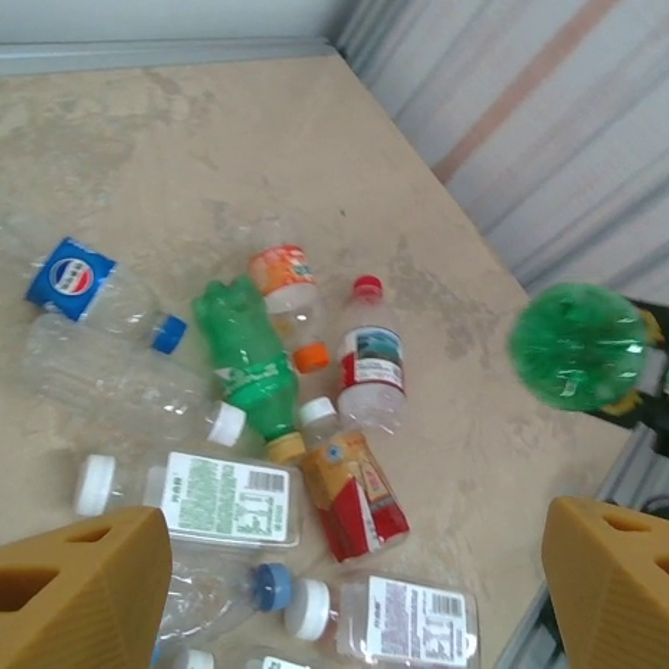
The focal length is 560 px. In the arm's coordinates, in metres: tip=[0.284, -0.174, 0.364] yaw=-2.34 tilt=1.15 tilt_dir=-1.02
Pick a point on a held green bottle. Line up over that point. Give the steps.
Held green bottle: pixel (581, 346)
Spot straight below the gripper: (67, 665)
Gap right in the image ≈ 0.153 m
Gap up in the image ≈ 0.116 m
Image right, in the arm's axes = (cos(yaw), sin(yaw)) = (cos(-2.34), sin(-2.34)) = (-0.696, -0.718)
Image up, in the arm's axes = (-sin(yaw), cos(yaw)) = (0.718, -0.696)
Move = gap right × image right + gap up × image up = 0.153 × (-0.696, -0.718) + 0.116 × (0.718, -0.696) = (-0.023, -0.191) m
New position = tip + move = (0.284, -0.174) + (-0.023, -0.191) = (0.261, -0.365) m
Distance to move = √((-0.023)² + (-0.191)²) = 0.192 m
Lined up already (within 0.02 m)? 0.192 ≥ 0.02, so no
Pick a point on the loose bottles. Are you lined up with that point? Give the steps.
Loose bottles: pixel (360, 482)
Spot straight below the gripper: (67, 665)
Gap right in the image ≈ 0.174 m
Gap up in the image ≈ 0.129 m
Image right, in the arm's axes = (cos(yaw), sin(yaw)) = (cos(-2.34), sin(-2.34)) = (-0.696, -0.718)
Image up, in the arm's axes = (-sin(yaw), cos(yaw)) = (0.718, -0.696)
Move = gap right × image right + gap up × image up = 0.174 × (-0.696, -0.718) + 0.129 × (0.718, -0.696) = (-0.028, -0.215) m
New position = tip + move = (0.284, -0.174) + (-0.028, -0.215) = (0.256, -0.389) m
Distance to move = √((-0.028)² + (-0.215)²) = 0.217 m
Lined up (within 0.02 m)? 0.217 ≥ 0.02, so no
